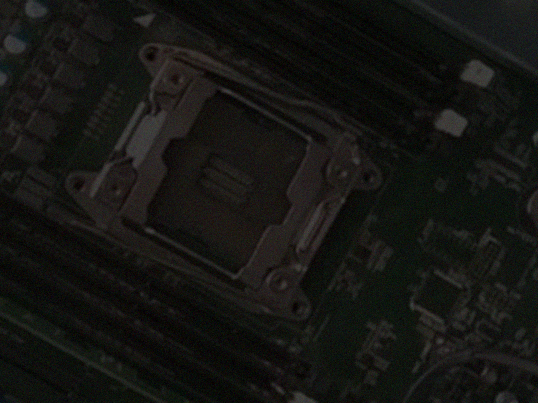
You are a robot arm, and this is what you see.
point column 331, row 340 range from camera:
12 inches
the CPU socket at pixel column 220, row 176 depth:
12 inches
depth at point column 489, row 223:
12 inches
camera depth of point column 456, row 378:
12 inches
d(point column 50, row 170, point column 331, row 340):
5 inches
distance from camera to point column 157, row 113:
11 inches
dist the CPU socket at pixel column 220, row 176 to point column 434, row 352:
4 inches
